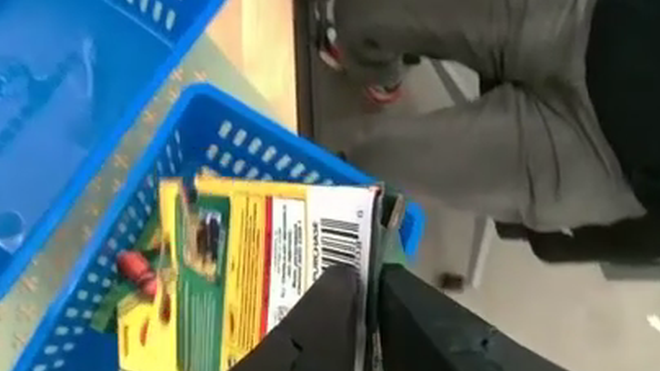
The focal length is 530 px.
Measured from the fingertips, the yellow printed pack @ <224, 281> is 0.05 meters away.
